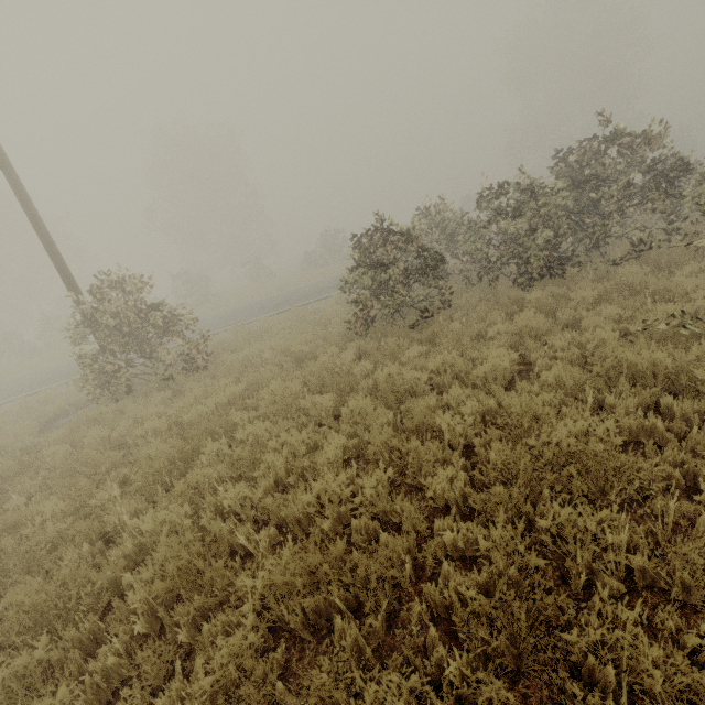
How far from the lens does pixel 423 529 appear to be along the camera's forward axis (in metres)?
3.64

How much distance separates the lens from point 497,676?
2465 millimetres

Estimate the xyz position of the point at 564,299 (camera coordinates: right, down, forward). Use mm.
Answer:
(4963, -1250, 8250)

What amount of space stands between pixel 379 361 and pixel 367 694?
233 inches

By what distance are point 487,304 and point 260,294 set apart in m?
21.4

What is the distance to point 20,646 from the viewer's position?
3.17 meters

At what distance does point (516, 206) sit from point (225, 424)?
346 inches

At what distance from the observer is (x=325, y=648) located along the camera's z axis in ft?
9.62

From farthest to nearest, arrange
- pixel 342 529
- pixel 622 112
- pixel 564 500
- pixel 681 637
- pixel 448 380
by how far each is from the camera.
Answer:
pixel 622 112
pixel 448 380
pixel 342 529
pixel 564 500
pixel 681 637

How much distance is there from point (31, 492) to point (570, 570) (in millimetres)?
8555

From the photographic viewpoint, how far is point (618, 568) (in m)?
2.74

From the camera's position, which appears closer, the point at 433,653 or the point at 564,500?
the point at 433,653

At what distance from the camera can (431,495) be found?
3793 millimetres

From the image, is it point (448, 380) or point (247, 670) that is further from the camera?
point (448, 380)

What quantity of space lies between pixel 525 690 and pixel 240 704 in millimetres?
1946

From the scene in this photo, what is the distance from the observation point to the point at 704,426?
12.0 ft

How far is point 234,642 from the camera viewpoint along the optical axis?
8.57 ft

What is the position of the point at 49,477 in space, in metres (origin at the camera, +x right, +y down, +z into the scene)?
(-6.11, 2.52, 7.10)

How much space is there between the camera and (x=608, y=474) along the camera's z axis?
3.28 meters

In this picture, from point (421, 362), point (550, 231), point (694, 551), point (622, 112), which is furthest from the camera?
point (622, 112)

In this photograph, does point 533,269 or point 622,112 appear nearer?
point 533,269

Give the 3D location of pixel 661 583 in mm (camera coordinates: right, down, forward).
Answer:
(2256, 1685, 2574)
